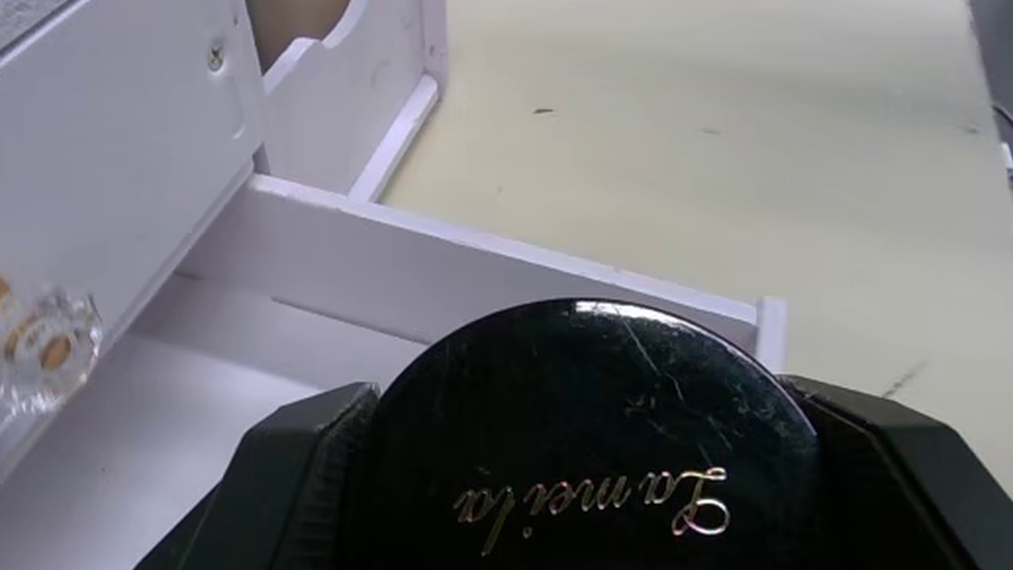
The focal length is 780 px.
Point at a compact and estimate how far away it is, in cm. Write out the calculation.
Pixel: (590, 553)
Endpoints: (348, 564), (831, 531)
Size in pixels = √((831 - 348)² + (564 - 531)²) = 484 px
Actual size ≈ 4.7 cm
Depth = focal length · actual size / size in pixels = 780 · 4.7 / 484 = 7.6 cm
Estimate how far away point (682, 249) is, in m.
0.242
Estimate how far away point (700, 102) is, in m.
0.290
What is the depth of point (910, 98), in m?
0.293
